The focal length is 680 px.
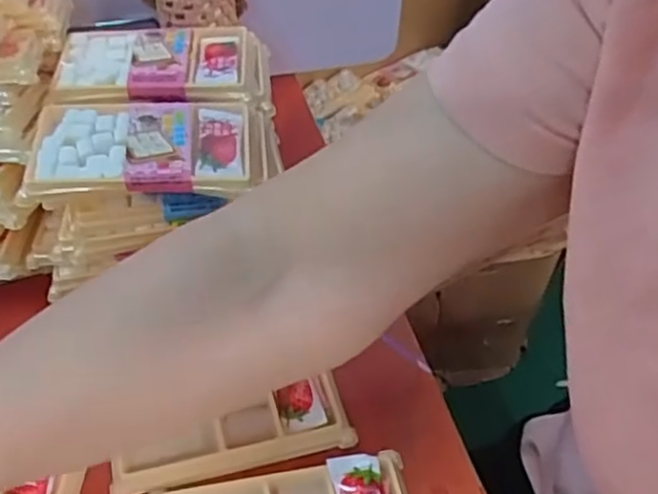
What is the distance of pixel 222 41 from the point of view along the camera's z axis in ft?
1.542

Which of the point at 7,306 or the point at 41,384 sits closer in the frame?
the point at 41,384

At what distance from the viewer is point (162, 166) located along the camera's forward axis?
37.7 cm

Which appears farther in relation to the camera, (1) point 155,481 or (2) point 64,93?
(2) point 64,93

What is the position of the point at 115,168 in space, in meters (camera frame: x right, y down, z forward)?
(-0.121, -0.045, 0.377)

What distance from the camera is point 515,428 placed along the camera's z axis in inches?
22.88

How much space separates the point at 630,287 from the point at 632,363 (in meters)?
0.036

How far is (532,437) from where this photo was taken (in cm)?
52.1

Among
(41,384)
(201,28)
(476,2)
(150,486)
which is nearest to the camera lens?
(41,384)

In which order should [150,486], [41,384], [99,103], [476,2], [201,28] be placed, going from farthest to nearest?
[476,2] > [201,28] > [99,103] > [150,486] > [41,384]

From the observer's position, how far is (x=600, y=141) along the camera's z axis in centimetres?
23.2

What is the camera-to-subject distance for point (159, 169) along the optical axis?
0.376 meters

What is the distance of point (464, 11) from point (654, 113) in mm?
1120

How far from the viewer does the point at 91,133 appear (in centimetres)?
39.4

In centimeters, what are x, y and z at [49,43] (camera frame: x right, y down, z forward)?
(-19.6, -14.3, 46.0)

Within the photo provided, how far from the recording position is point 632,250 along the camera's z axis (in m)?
0.243

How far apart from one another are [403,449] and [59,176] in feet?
0.808

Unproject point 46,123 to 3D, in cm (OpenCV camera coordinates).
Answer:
(-17.1, -7.5, 39.7)

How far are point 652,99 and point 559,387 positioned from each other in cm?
39.0

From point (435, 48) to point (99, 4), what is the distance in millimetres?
773

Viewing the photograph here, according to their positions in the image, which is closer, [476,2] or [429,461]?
[429,461]

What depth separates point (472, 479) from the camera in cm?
37.6

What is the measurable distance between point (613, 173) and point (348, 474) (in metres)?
0.212
